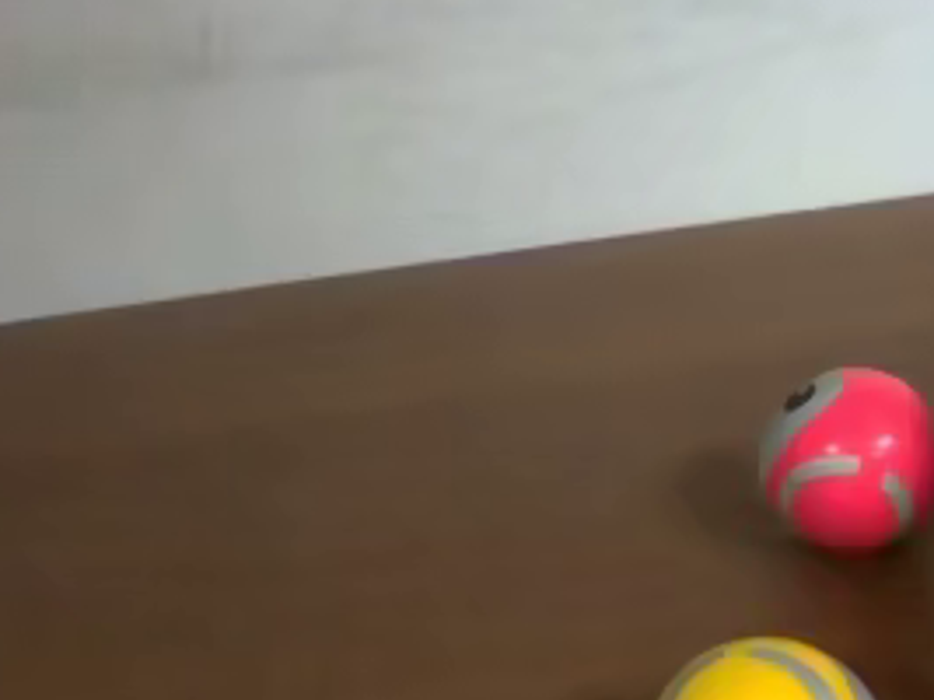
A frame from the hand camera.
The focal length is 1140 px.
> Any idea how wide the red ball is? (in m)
roughly 0.055 metres
